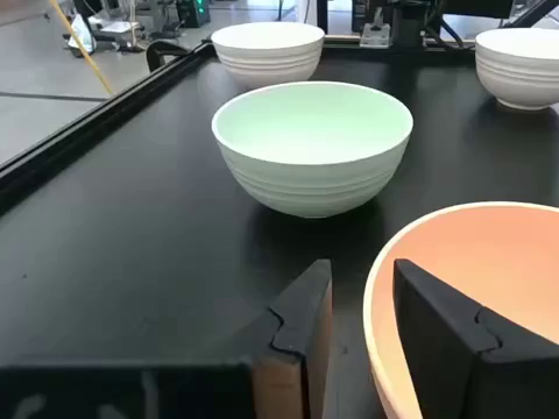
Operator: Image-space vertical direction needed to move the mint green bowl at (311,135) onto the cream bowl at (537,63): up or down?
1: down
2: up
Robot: 2: up
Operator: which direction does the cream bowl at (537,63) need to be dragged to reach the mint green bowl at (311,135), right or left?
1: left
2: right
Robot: 1: left
